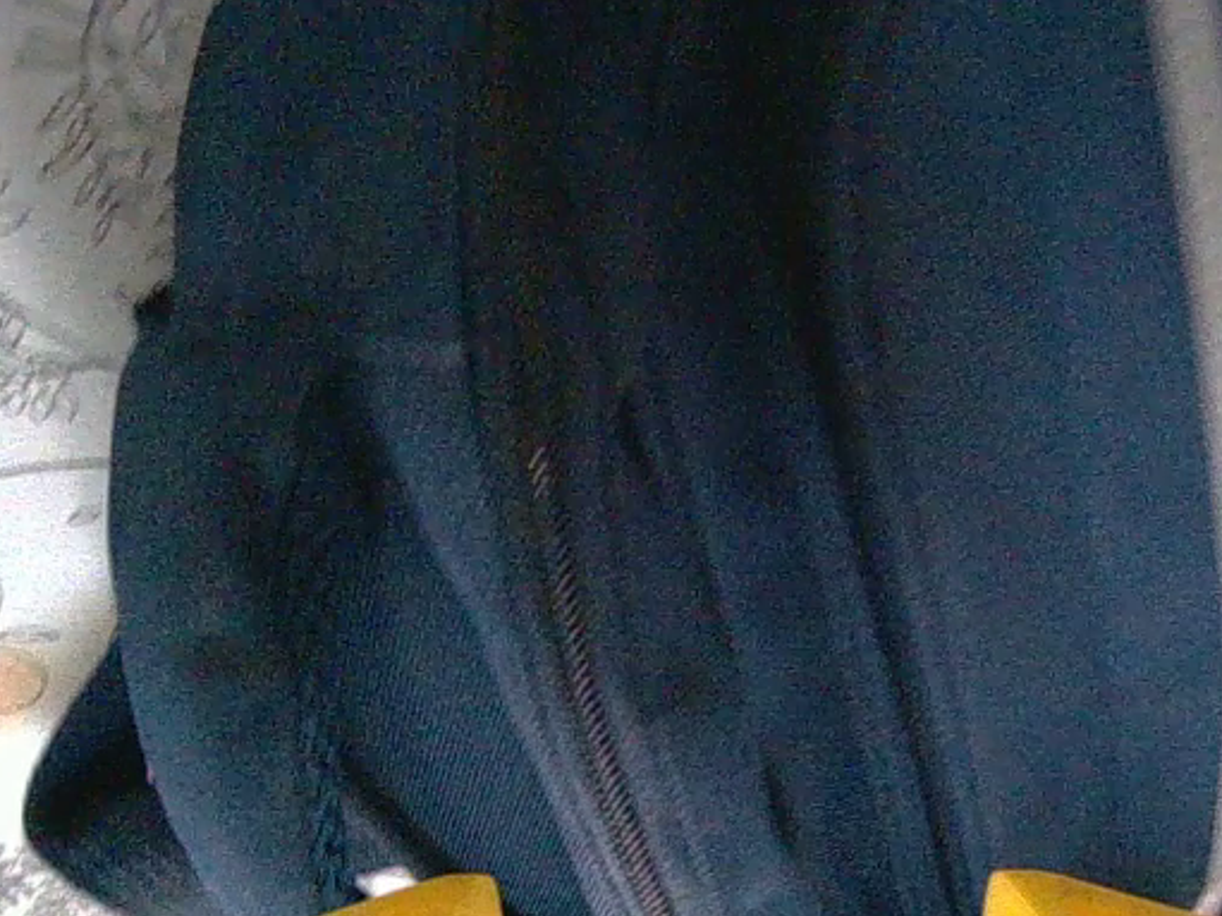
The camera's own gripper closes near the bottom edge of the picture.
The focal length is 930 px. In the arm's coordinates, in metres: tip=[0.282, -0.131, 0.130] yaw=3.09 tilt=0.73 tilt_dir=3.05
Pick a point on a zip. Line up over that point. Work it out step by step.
Zip: at (606, 780)
Where the gripper would land: (521, 720)
Error right in the picture ≈ 0.007 m
Error up in the picture ≈ -0.009 m
Picture right, in the arm's axes = (cos(yaw), sin(yaw)) = (cos(3.09), sin(3.09)) = (-0.999, 0.052)
Picture up, in the arm's axes = (-sin(yaw), cos(yaw)) = (-0.052, -0.999)
Move = error right · picture right + error up · picture up = 0.007 · (-0.999, 0.052) + (-0.009) · (-0.052, -0.999) = (-0.007, 0.009) m
Goal = tip + move = (0.282, -0.131) + (-0.007, 0.009) = (0.275, -0.122) m
Distance to move = √((-0.007)² + 0.009²) = 0.011 m
Already lined up (within 0.02 m)? 0.011 < 0.02, so yes
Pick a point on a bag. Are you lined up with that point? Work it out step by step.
Bag: at (515, 405)
Where the gripper would land: (521, 720)
Error right in the picture ≈ 0.009 m
Error up in the picture ≈ 0.040 m
Picture right, in the arm's axes = (cos(yaw), sin(yaw)) = (cos(3.09), sin(3.09)) = (-0.999, 0.052)
Picture up, in the arm's axes = (-sin(yaw), cos(yaw)) = (-0.052, -0.999)
Move = error right · picture right + error up · picture up = 0.009 · (-0.999, 0.052) + 0.040 · (-0.052, -0.999) = (-0.011, -0.039) m
Goal = tip + move = (0.282, -0.131) + (-0.011, -0.039) = (0.271, -0.170) m
Distance to move = √((-0.011)² + (-0.039)²) = 0.041 m
Lined up (within 0.02 m)? 0.041 ≥ 0.02, so no
